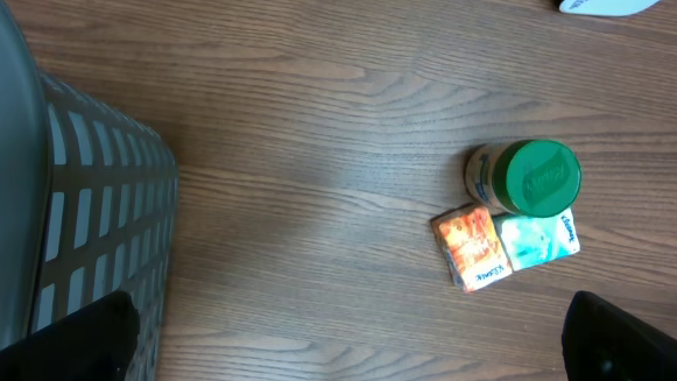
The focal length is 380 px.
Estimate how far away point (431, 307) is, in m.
0.398
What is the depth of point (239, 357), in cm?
38.9
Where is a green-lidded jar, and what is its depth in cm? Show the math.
Pixel: (523, 174)
Opposite edges: (465, 178), (580, 178)
Apparent span = 580 - 465 = 115 px
Physical span ≈ 9.8 cm
Depth = focal length × physical span / apparent span = 380 × 9.8 / 115 = 32.4 cm
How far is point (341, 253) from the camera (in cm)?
38.9
